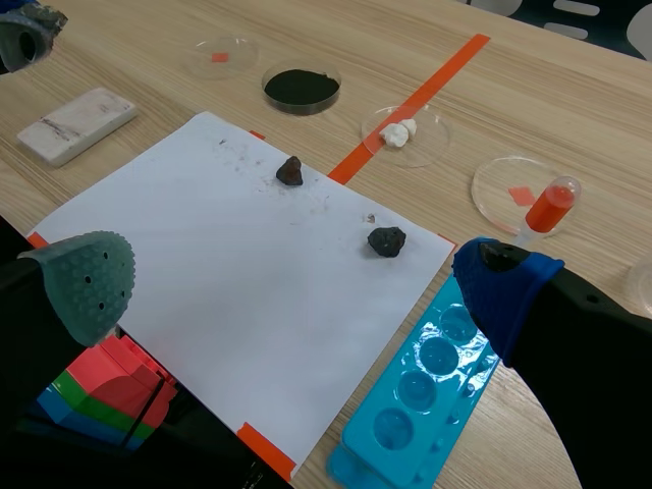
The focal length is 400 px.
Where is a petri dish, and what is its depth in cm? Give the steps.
Pixel: (431, 142)
Opposite edges: (362, 138), (450, 135)
Span in pixels = sqrt((450 - 362)**2 + (138 - 135)**2) = 88 px
Physical span ~ 9.1 cm
Distance from the camera = focal length * physical span / span in pixels = 400 * 9.1 / 88 = 41.4 cm
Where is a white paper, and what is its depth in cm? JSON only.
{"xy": [266, 303], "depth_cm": 30.8}
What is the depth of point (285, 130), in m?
0.417
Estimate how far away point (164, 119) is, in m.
0.431
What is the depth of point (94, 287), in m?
0.095
